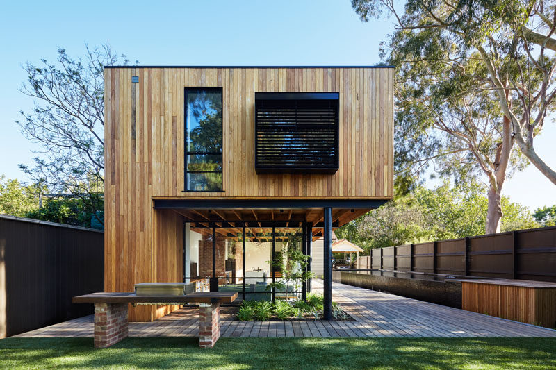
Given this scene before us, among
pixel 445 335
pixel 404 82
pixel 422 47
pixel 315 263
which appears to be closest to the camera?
pixel 445 335

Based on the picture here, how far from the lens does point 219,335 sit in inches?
243

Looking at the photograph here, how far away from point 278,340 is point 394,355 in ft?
5.87

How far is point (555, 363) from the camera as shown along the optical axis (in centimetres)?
466

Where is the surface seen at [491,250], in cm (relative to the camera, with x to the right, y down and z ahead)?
(623, 193, 1074)

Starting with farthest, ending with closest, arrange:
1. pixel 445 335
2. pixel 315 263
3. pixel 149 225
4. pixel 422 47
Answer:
pixel 315 263 → pixel 422 47 → pixel 149 225 → pixel 445 335

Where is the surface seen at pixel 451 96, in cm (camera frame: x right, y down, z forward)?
(657, -335, 1391)

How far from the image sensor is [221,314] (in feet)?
28.0

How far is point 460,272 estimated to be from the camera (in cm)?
1250

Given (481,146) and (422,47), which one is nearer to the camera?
(422,47)

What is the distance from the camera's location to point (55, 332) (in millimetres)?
6684

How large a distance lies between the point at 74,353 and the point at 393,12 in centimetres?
1579

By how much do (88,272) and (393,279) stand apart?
33.5 feet

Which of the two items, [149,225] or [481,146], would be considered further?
[481,146]

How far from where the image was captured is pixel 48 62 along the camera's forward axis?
48.9ft

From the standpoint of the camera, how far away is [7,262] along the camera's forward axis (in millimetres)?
6316

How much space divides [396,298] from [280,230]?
4.54 m

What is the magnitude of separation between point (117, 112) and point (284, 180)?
384 cm

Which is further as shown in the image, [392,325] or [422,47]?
[422,47]

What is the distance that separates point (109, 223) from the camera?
7.64 metres

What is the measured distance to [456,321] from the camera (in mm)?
7441

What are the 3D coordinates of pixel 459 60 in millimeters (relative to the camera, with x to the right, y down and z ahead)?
(7198, -4946, 14594)

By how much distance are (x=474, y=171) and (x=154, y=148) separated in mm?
17481
